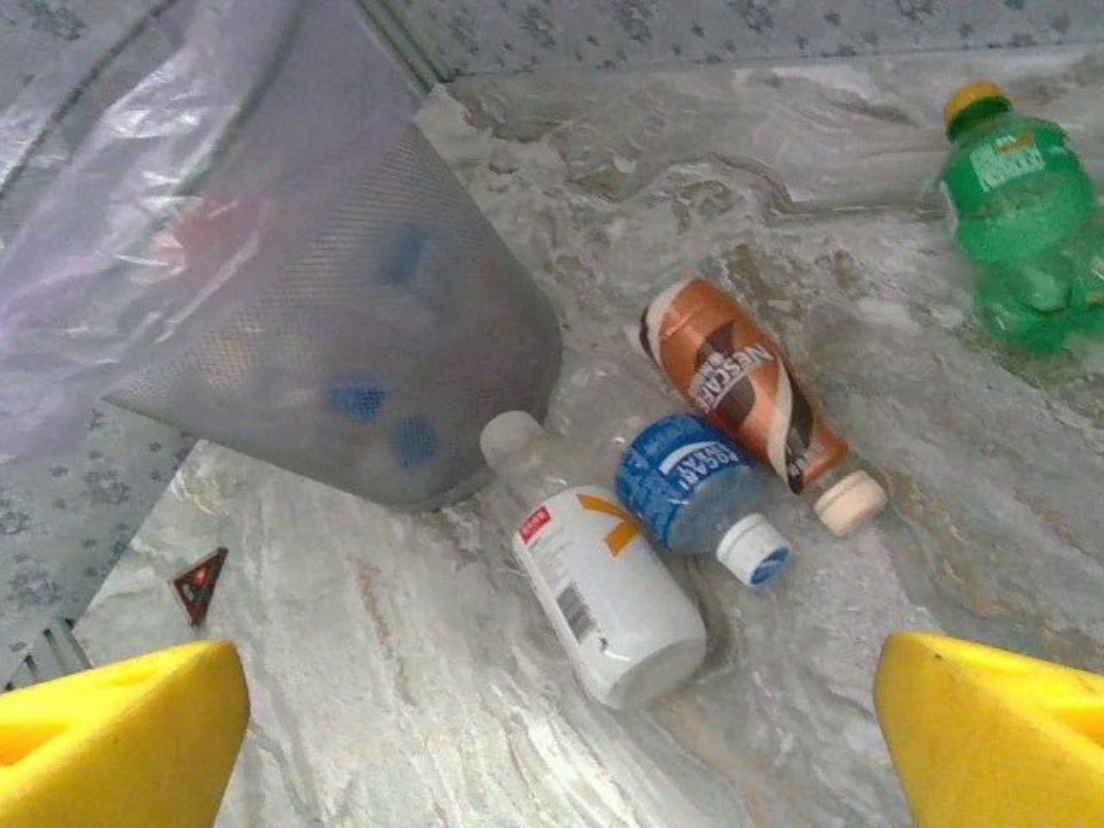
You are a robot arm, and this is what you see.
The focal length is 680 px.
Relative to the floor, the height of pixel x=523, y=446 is 2.9 cm.
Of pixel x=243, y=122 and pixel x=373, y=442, pixel x=373, y=442 is lower.
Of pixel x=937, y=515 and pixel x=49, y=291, pixel x=49, y=291 is higher.
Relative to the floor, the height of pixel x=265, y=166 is 26.0 cm.
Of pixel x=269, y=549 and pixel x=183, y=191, pixel x=269, y=549 is lower.
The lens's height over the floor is 36.2 cm.
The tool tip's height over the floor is 27.5 cm.
